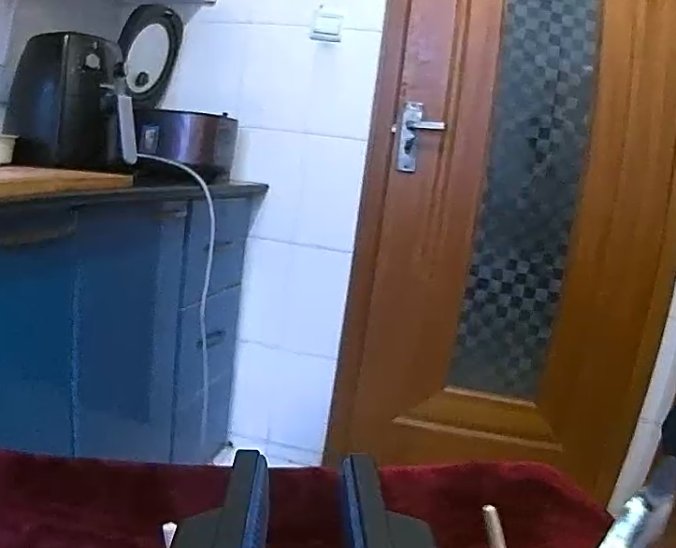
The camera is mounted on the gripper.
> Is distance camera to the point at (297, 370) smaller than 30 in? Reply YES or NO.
NO
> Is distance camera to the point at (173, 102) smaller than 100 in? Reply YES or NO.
YES
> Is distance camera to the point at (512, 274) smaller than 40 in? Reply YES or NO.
NO
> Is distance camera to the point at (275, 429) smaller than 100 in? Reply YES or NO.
YES
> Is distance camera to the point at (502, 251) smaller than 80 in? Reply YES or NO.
YES
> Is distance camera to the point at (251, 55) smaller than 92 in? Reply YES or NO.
YES
